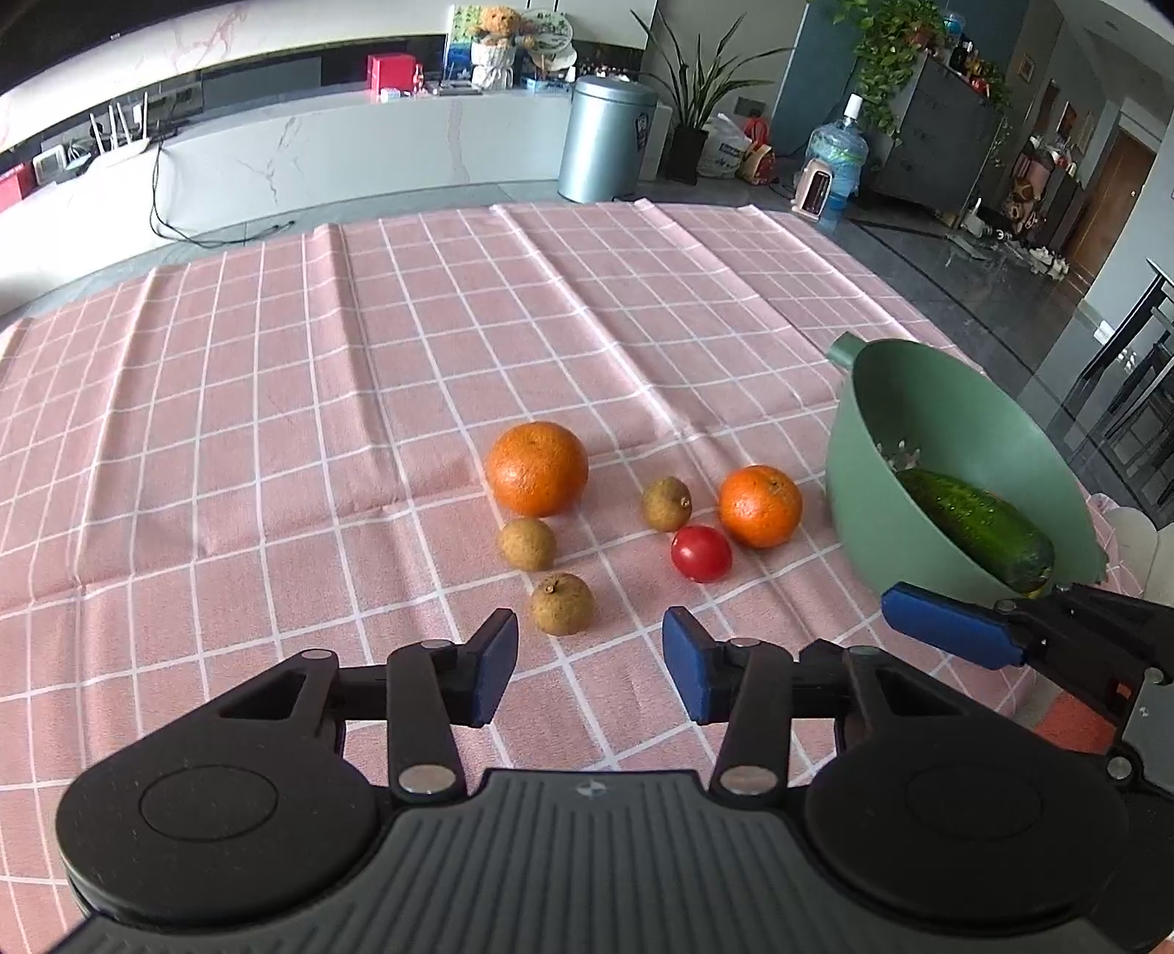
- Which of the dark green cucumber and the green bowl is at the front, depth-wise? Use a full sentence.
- Of the dark green cucumber and the green bowl, the shallower in depth is the dark green cucumber.
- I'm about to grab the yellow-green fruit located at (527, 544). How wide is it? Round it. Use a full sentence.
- The width of the yellow-green fruit located at (527, 544) is 1 inch.
